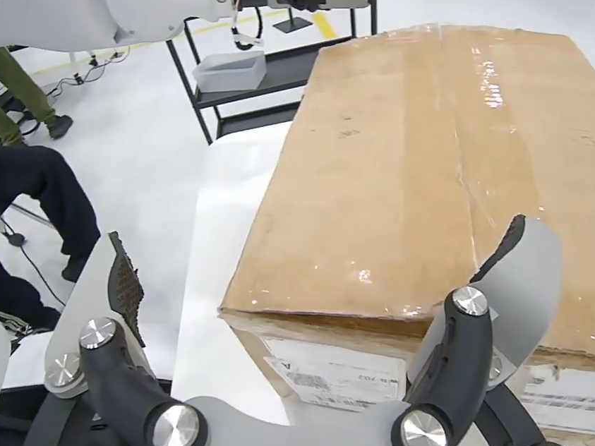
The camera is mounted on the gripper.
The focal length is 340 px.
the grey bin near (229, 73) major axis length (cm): 28.9
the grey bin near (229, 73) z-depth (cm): 135.8
